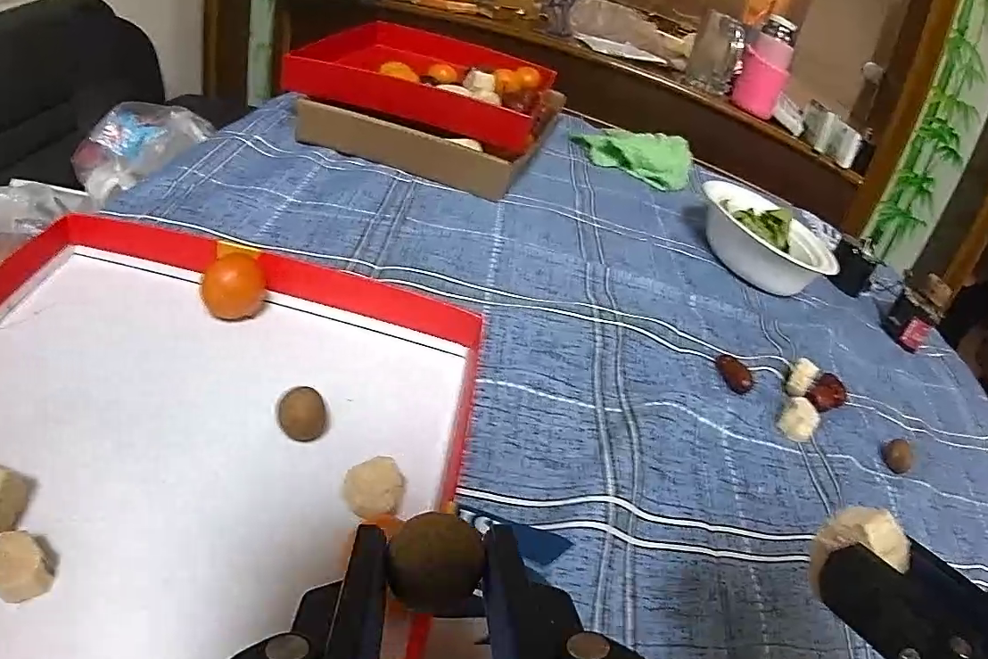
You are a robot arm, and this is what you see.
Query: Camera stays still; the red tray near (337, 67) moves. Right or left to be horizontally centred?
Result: Right.
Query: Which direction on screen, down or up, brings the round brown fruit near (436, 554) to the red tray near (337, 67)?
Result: Up.
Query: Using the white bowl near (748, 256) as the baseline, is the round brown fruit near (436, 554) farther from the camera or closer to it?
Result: Closer.
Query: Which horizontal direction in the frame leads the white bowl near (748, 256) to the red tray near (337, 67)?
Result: Left.
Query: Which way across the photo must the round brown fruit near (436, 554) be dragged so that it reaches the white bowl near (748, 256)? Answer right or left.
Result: Right.
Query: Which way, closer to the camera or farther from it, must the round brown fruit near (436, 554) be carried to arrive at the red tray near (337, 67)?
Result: Farther.
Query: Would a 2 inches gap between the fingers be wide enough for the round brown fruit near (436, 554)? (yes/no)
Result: Yes.
